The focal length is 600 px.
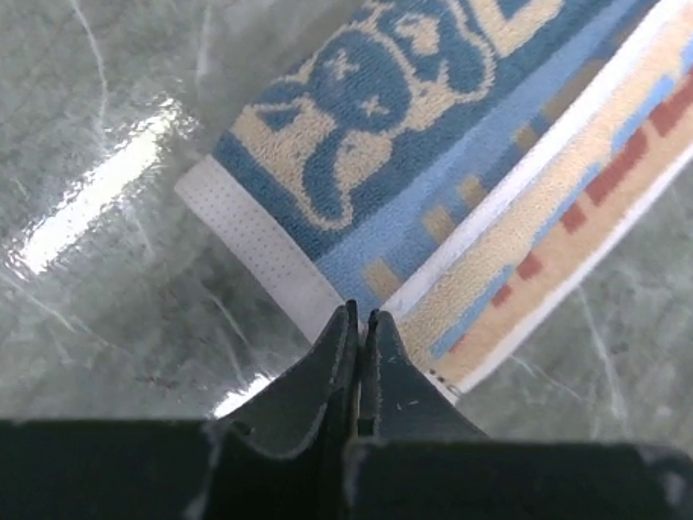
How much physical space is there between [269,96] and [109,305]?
0.280 ft

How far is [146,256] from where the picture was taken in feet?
0.65

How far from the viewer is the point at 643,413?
0.25m

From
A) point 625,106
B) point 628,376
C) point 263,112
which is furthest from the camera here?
point 628,376

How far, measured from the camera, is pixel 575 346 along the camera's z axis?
239mm

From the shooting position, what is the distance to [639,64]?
0.21 m

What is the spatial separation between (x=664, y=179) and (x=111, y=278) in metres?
0.21

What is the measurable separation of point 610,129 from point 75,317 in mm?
199

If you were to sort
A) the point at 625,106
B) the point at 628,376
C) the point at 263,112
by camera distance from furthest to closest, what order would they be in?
the point at 628,376, the point at 625,106, the point at 263,112

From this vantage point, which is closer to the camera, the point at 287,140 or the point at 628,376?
the point at 287,140

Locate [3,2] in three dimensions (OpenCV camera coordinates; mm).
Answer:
(-100, -76, 180)

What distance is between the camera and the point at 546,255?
220 millimetres

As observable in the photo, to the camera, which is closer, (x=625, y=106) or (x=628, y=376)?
(x=625, y=106)

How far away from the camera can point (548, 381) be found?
23.9cm

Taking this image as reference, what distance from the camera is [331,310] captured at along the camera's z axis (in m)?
0.20

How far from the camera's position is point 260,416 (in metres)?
0.08

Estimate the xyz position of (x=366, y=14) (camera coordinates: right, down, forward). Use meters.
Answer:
(0.007, -0.081, 0.195)

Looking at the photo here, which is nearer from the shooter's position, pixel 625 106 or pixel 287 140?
pixel 287 140

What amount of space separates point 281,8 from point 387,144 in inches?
2.22

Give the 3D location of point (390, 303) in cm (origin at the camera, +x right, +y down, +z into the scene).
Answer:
(1.5, 1.5, 20.3)

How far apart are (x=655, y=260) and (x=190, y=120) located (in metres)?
0.19

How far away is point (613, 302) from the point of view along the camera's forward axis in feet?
0.79

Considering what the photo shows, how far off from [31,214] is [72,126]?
0.03 m
